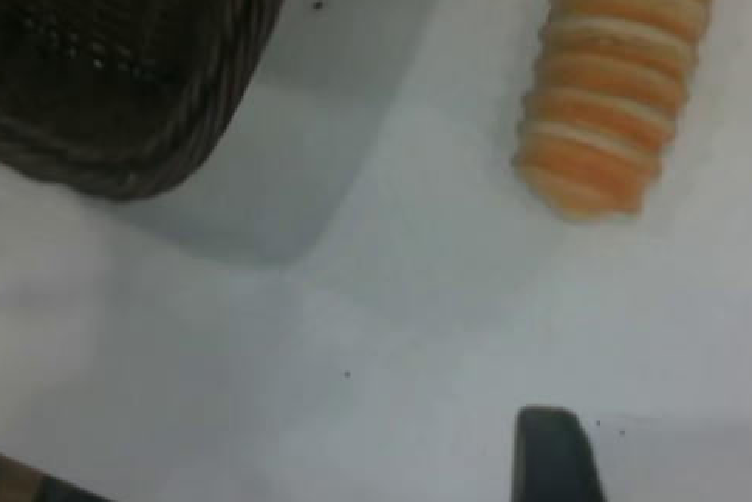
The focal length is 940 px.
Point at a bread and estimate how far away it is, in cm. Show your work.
Position in the image: (619, 42)
Edges: (545, 23), (695, 67)
Apparent span = √((695 − 545)² + (67 − 23)²) = 156 px
Real span ≈ 6.3 cm
Distance = focal length × real span / apparent span = 940 × 6.3 / 156 = 38.0 cm
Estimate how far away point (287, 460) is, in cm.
40.5
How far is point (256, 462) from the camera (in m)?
0.41
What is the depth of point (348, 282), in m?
0.42
